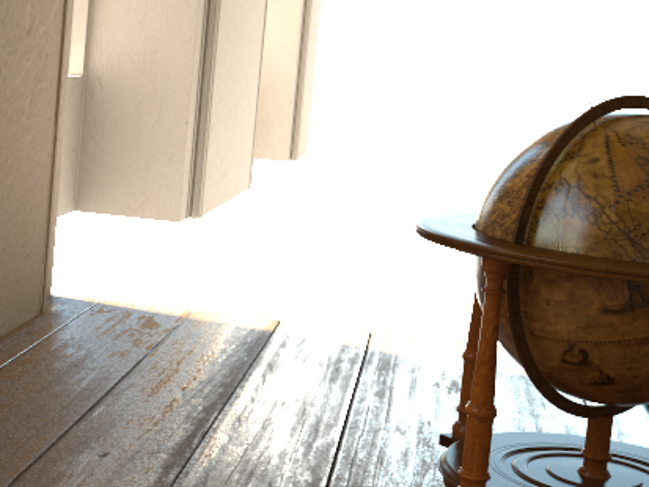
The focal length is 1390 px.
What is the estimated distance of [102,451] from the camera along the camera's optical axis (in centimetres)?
499

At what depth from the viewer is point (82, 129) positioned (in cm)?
1160

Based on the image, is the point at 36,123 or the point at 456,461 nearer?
the point at 456,461

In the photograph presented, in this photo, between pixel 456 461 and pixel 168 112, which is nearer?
pixel 456 461

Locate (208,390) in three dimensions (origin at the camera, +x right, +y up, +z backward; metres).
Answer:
(-0.50, -0.63, -6.03)

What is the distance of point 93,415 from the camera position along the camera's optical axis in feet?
17.9

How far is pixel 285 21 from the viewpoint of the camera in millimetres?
19168

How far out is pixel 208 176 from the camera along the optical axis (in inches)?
484

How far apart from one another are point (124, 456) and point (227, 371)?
1.49 meters

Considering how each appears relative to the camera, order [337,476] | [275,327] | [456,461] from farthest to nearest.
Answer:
[275,327], [337,476], [456,461]

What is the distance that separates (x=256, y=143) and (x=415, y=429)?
13904 mm

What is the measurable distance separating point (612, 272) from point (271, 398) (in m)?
2.51

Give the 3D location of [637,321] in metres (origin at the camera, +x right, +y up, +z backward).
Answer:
(0.88, -0.22, -3.97)

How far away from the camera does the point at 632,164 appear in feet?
13.2

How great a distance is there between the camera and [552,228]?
4029 millimetres

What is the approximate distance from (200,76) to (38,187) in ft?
16.0

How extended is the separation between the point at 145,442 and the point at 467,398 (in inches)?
47.7

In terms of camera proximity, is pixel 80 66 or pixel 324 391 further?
pixel 80 66

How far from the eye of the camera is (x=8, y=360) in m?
6.20

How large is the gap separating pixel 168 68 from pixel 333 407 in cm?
607

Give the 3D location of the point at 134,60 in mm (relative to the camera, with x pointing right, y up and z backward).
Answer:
(-1583, 1525, -11495)

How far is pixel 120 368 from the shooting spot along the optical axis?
6.27 meters

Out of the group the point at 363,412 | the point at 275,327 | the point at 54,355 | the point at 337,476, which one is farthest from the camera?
the point at 275,327
